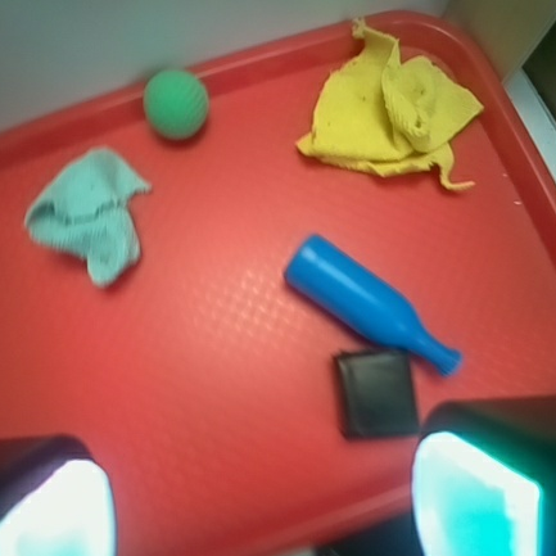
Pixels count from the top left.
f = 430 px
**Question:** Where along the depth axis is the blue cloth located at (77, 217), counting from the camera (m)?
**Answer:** Somewhere near 0.240 m.

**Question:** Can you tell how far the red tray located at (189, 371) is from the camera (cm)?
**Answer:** The depth is 25.3 cm.

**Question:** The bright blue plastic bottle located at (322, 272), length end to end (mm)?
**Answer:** Maybe 112 mm.

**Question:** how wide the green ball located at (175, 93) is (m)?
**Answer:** About 0.040 m across.

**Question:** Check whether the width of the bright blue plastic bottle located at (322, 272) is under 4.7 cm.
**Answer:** yes

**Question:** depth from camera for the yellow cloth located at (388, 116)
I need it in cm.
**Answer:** I'd say 27.5 cm.

